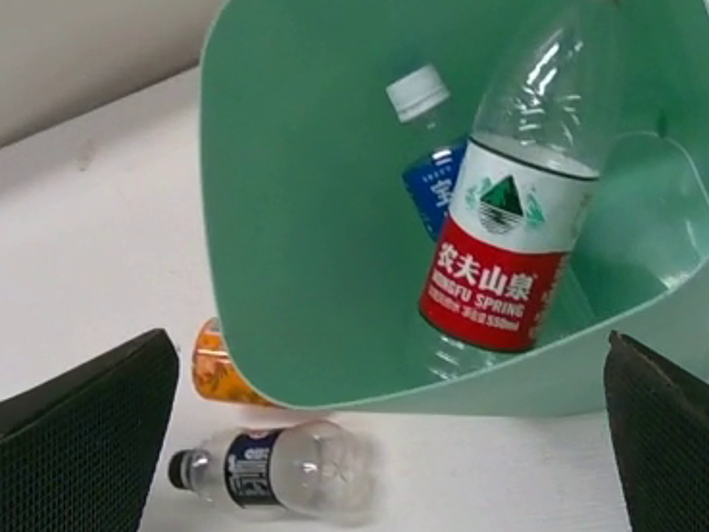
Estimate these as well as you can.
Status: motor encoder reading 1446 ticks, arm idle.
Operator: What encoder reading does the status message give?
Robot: The encoder reading is 1446 ticks.
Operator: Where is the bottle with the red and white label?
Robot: In the green container
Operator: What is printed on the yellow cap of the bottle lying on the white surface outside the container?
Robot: The cap of that bottle is black, not yellow.
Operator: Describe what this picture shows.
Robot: A green container holding plastic bottles sits on a white surface, with another plastic bottle and an orange item lying outside it and dark gripper fingers at the lower edges.
Operator: At what distance from the camera does the spot at 150,523 appear in cm? Tell me briefly.
Robot: About 63.4 cm from the camera.
Operator: Using depth, how far is the mint-green bin seen at 323,141 from the spot at 231,373 in cm? Tell me briefly.
Robot: Best guess: 21.8 cm.
